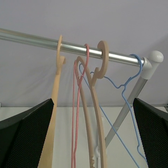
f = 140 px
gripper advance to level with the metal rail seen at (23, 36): 0.141 m
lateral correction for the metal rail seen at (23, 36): left
